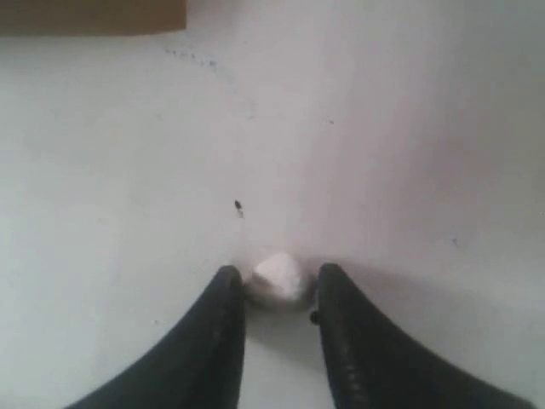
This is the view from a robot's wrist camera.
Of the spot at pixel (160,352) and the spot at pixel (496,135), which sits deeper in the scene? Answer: spot at pixel (496,135)
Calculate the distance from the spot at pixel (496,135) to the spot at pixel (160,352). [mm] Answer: 120
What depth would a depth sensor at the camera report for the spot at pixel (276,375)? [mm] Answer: 128
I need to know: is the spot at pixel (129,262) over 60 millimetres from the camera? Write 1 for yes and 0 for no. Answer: 1
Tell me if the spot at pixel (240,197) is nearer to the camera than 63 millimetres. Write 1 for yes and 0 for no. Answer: 0
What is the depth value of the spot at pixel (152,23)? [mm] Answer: 118
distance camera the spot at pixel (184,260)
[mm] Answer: 123
